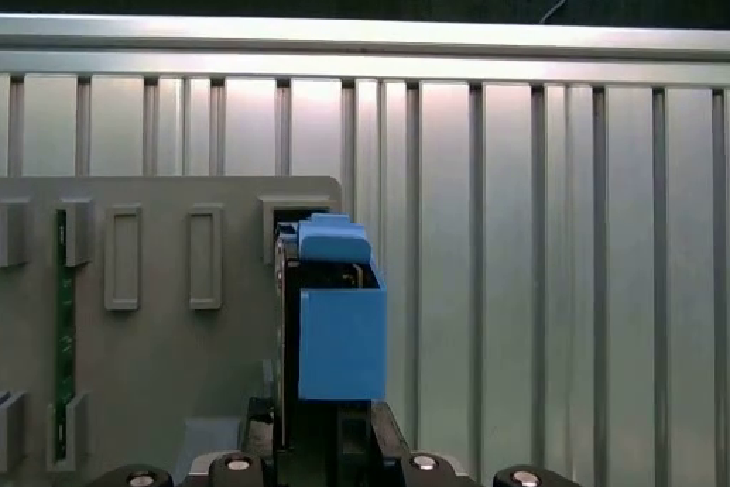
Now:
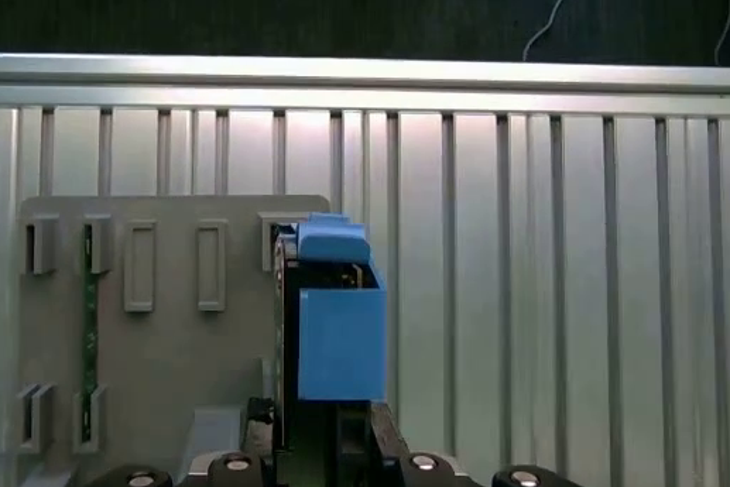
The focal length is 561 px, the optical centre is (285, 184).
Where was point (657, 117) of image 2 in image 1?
[714, 89]
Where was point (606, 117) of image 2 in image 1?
[656, 88]
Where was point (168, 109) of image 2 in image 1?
[155, 77]
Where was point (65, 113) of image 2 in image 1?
[37, 82]
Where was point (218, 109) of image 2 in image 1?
[212, 77]
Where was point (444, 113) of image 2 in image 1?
[471, 83]
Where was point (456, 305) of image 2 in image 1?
[484, 301]
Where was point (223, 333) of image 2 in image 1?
[219, 334]
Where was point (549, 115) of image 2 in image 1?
[591, 85]
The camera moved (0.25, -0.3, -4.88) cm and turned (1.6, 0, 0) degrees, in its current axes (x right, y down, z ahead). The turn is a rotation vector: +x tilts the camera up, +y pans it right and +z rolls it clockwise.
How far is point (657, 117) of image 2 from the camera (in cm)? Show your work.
Match in image 1: (714, 89)
Lens distortion: small
Corrected for the turn = (714, 89) rotated by (-1.6, 0, 0) degrees = (712, 105)
Disparity in x = 712 − 657 = 55 px
Pixels from centre = 712 − 285 = 427 px
Depth = (focal length × move right − pixels from centre × move ahead) / disparity = (561 × 0.25 − 427 × (-4.88)) / 55 = (140.25 − (-2083.76)) / 55 = 2224.01 / 55 = 40.4 cm
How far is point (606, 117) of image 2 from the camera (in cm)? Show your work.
Match in image 1: (656, 88)
Lens distortion: small
Corrected for the turn = (656, 88) rotated by (-1.6, 0, 0) degrees = (654, 104)
Disparity in x = 654 − 606 = 48 px
Pixels from centre = 654 − 285 = 369 px
Depth = (focal length × move right − pixels from centre × move ahead) / disparity = (561 × 0.25 − 369 × (-4.88)) / 48 = (140.25 − (-1800.72)) / 48 = 1940.97 / 48 = 40.4 cm
